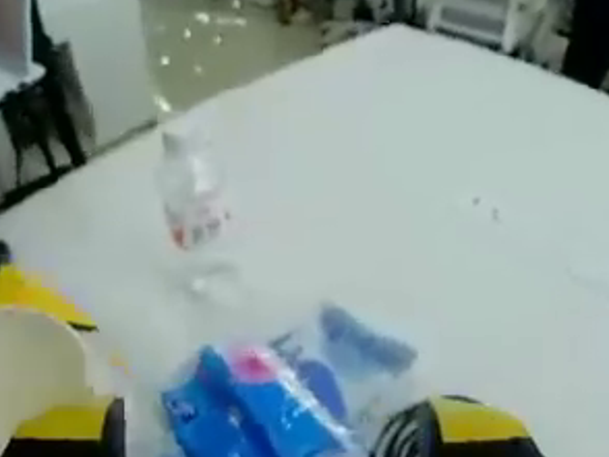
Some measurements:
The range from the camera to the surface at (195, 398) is 31.1 cm.
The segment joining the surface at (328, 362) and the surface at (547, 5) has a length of 264.3 cm.
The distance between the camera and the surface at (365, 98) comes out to 73.1 cm.
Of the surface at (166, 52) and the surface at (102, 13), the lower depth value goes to the surface at (102, 13).
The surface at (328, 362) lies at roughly 35.1 cm from the camera.
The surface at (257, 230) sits 49.2 cm from the camera.
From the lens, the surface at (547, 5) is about 206.1 cm away.
